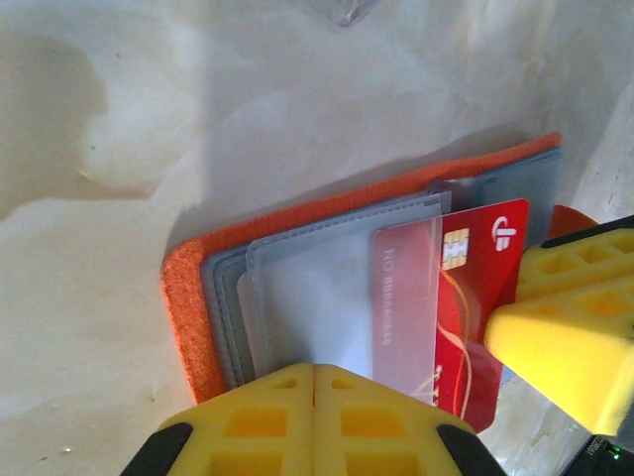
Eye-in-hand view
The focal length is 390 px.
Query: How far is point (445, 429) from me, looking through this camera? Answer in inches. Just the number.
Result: 2.4
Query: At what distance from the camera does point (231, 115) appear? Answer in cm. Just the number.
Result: 7.4
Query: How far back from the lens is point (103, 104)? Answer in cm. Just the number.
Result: 6.1
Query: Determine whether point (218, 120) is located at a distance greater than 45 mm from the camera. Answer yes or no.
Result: Yes.
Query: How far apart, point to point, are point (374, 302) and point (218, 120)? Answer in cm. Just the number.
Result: 5.6
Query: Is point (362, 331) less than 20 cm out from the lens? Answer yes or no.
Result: Yes.
